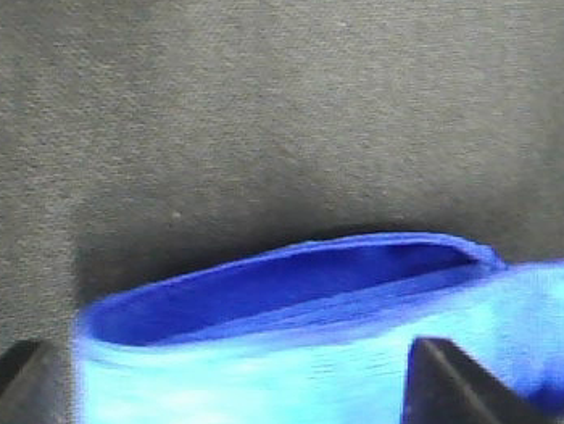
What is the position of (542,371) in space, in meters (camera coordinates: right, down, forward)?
(0.081, 0.050, 0.257)

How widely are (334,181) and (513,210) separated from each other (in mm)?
75

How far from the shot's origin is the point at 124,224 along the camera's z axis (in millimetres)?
242

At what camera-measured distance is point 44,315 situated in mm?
235

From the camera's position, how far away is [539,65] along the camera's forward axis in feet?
0.969

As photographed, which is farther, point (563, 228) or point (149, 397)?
point (563, 228)

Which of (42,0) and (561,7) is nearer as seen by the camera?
(42,0)

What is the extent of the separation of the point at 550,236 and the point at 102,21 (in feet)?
0.604

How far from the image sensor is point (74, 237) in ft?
0.774

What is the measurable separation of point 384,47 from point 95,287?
0.124m

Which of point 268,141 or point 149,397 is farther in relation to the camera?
point 268,141

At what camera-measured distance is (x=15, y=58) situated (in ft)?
0.726

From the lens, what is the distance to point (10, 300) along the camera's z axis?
230 millimetres

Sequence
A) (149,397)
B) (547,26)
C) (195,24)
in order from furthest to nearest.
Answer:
(547,26) > (195,24) > (149,397)

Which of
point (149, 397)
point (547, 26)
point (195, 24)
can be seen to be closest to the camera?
point (149, 397)

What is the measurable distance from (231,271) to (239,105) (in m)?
0.053

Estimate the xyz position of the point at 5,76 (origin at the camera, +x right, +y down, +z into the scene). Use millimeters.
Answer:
(-78, -38, 221)

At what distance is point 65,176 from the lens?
23.2cm

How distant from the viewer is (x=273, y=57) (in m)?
0.253

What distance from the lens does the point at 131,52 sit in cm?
23.5

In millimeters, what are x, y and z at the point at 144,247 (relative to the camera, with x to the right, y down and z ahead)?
(-43, 11, 245)

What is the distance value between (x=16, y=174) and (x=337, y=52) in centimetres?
11.0

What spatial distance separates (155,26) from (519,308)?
0.140 meters
